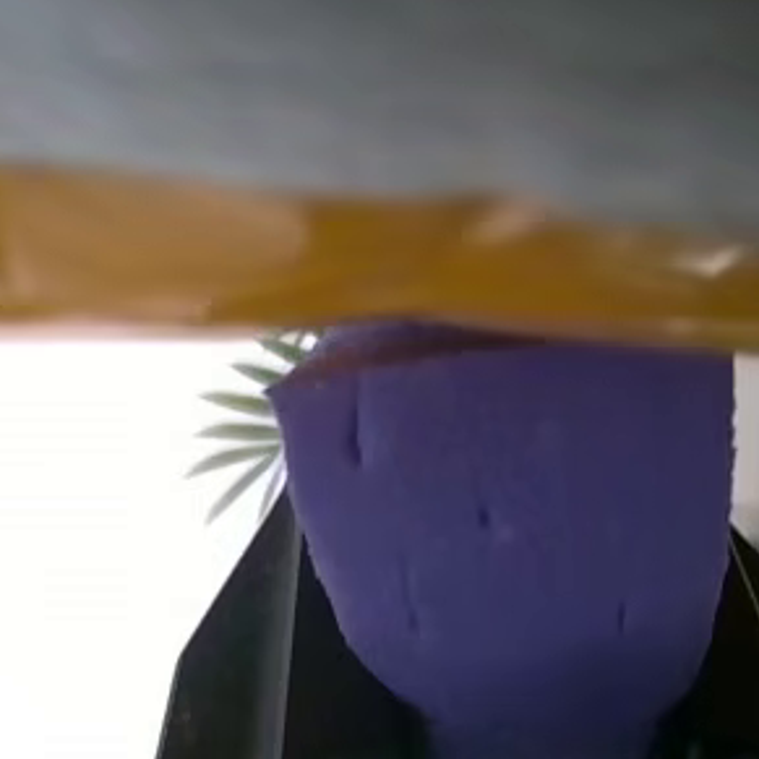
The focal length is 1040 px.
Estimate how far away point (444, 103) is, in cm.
6.0
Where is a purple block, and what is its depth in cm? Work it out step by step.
Position in the image: (515, 502)
Edge pixels: (329, 595), (718, 595)
Size in pixels = 718 - 329 = 389 px
Actual size ≈ 2.3 cm
Distance from the camera = focal length · actual size / size in pixels = 1040 · 2.3 / 389 = 6.1 cm
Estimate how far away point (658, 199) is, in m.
0.063
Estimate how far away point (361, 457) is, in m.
0.059
